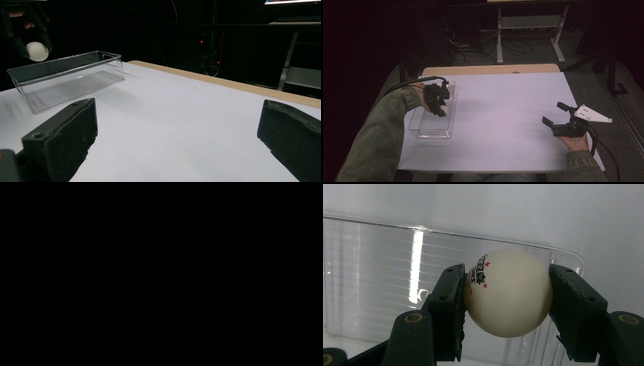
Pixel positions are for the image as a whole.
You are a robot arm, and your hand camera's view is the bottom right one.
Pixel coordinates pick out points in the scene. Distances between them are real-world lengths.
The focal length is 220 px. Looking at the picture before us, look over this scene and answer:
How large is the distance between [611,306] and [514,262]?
0.206 meters

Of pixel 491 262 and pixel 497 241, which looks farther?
pixel 497 241

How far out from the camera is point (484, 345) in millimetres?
268

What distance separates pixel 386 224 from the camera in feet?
0.776

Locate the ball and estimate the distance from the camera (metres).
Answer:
[508,293], 0.078 metres

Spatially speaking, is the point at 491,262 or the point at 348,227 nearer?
the point at 491,262

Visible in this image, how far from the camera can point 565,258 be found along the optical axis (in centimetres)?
23.0

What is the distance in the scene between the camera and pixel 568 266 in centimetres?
23.2

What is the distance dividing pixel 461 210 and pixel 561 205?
0.102 m

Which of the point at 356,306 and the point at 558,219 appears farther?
the point at 356,306

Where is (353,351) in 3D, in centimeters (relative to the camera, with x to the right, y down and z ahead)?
(-16.7, 9.8, 28.4)

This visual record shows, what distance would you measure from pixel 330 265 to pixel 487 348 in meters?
0.212

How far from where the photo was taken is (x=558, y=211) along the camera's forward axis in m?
0.216

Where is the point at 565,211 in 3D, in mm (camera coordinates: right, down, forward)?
(83, -64, 216)

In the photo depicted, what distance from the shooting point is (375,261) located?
0.250 metres

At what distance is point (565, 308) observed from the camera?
7.4 cm

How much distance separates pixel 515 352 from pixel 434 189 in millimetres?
209

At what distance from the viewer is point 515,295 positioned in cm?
7.8
